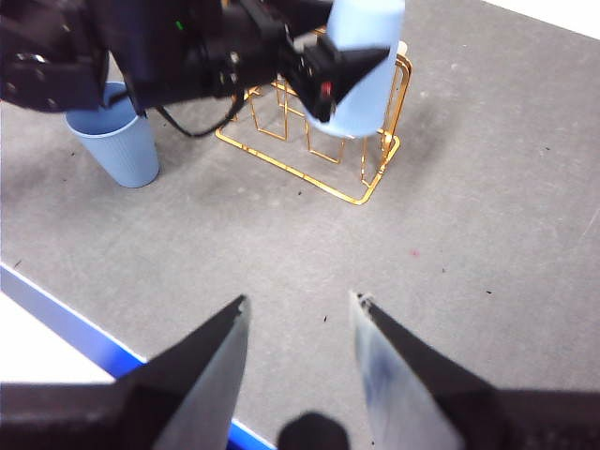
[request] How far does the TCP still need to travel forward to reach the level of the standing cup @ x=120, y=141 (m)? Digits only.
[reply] 0.329
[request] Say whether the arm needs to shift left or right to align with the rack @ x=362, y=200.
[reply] right
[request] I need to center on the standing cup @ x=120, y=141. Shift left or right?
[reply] left
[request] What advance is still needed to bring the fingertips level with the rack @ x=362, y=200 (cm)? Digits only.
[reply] 38.1
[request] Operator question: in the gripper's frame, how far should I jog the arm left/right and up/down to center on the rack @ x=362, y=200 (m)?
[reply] right: 0.069 / down: 0.089
